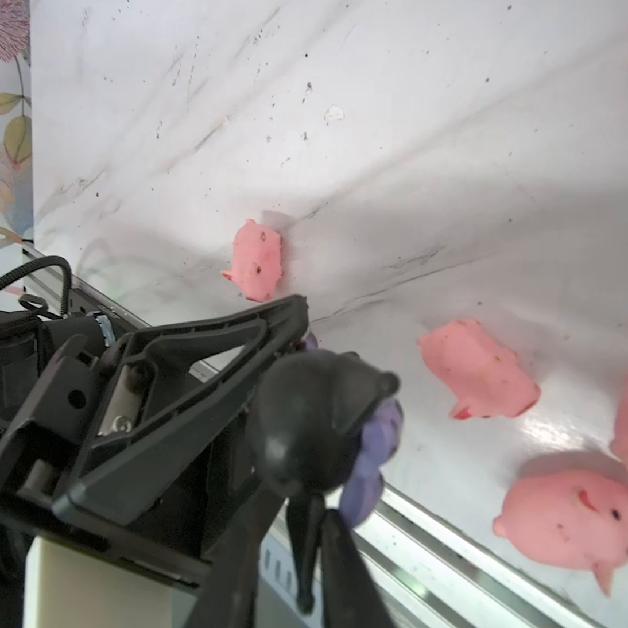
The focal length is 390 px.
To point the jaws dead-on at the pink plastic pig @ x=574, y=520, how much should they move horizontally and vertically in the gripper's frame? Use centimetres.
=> Right: 10.4 cm and down: 3.8 cm.
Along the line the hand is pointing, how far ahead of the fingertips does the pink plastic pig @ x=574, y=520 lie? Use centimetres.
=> 2.8 cm.
